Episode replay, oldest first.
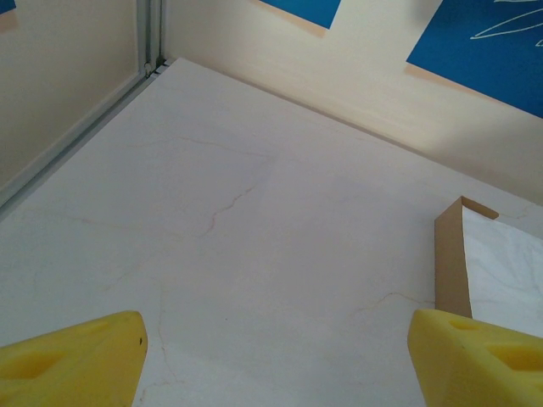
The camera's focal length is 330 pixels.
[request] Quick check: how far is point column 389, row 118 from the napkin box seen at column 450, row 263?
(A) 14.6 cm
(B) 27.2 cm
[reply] (B)
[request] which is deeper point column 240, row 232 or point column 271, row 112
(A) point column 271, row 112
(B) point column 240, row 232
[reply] (A)
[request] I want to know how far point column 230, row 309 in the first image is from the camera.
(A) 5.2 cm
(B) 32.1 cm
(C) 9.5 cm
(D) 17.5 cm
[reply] (B)
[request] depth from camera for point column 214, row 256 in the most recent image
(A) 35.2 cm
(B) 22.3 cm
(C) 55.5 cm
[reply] (A)
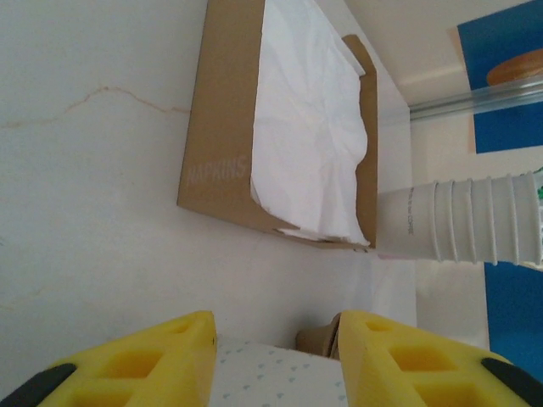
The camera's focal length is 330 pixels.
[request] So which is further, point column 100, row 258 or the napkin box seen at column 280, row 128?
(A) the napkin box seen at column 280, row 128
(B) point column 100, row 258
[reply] (A)
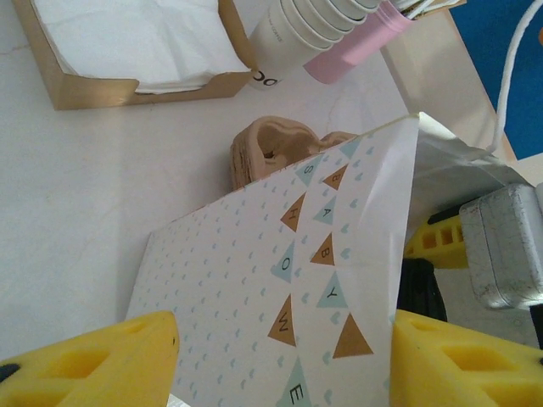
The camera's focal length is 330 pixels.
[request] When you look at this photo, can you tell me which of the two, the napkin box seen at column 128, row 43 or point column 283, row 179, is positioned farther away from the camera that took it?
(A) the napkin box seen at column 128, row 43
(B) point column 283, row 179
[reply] (A)
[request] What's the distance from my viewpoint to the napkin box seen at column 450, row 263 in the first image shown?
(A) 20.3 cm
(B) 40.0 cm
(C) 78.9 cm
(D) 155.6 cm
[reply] (B)
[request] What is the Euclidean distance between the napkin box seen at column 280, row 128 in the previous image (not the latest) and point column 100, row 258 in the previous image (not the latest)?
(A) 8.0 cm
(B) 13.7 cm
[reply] (B)
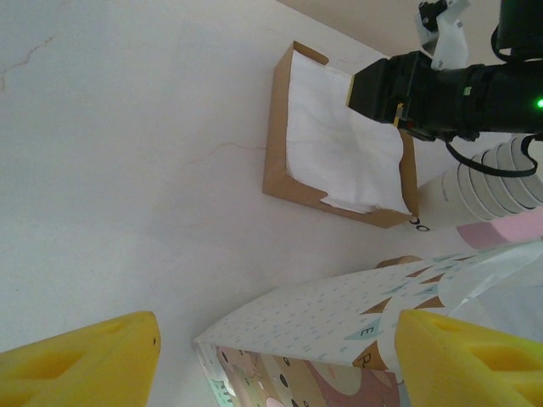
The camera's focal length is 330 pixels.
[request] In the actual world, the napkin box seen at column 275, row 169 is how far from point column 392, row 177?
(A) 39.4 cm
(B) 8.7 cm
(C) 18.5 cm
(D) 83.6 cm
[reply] (C)
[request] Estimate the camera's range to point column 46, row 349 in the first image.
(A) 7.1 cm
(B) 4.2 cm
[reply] (A)
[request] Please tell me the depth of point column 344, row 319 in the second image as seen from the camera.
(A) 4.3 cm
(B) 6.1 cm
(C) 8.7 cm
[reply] (C)
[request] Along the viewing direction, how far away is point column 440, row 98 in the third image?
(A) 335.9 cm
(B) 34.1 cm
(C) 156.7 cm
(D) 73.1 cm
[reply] (D)
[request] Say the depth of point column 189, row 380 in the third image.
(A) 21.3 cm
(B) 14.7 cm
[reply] (B)
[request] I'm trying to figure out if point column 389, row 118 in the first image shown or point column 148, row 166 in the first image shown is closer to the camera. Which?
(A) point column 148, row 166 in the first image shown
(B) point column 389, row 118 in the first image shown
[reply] (A)
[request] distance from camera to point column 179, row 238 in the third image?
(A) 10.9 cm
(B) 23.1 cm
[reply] (B)
